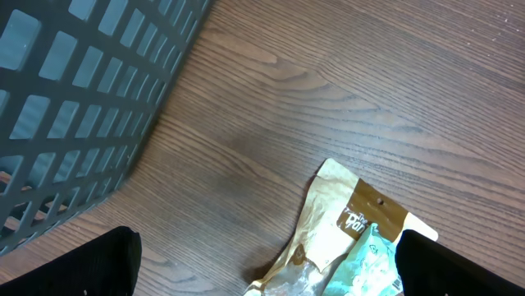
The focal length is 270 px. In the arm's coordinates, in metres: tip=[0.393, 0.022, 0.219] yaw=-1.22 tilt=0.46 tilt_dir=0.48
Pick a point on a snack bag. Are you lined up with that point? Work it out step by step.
Snack bag: pixel (345, 205)
Going straight down, the gripper lands at: (275, 177)
Error right in the picture ~ 0.082 m
Error up in the picture ~ -0.031 m
Picture right, in the arm's axes = (cos(yaw), sin(yaw)) = (cos(-1.22), sin(-1.22)) = (0.344, -0.939)
Picture up, in the arm's axes = (-sin(yaw), cos(yaw)) = (0.939, 0.344)
Move = error right * picture right + error up * picture up = 0.082 * (0.344, -0.939) + (-0.031) * (0.939, 0.344) = (-0.001, -0.088) m
New position = tip + move = (0.393, 0.022) + (-0.001, -0.088) = (0.392, -0.066) m
Length of the move = sqrt((-0.001)**2 + (-0.088)**2) = 0.088 m
Lined up (within 0.02 m)? 0.088 >= 0.02, so no
